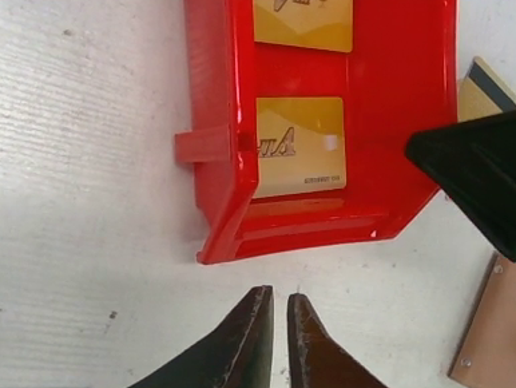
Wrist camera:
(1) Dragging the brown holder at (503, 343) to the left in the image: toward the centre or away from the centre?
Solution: toward the centre
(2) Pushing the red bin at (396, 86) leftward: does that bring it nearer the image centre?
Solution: yes
